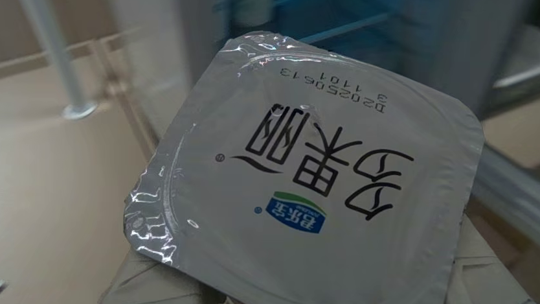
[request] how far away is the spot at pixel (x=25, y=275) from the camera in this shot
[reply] About 53.1 centimeters.
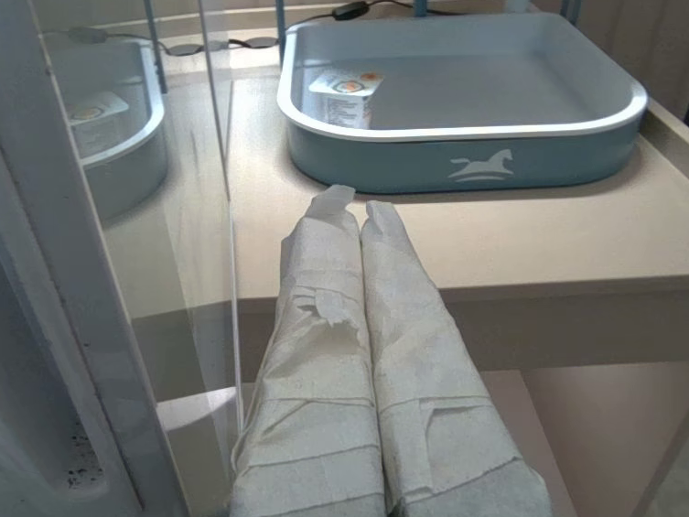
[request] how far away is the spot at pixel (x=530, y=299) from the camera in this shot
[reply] About 46.4 centimeters.
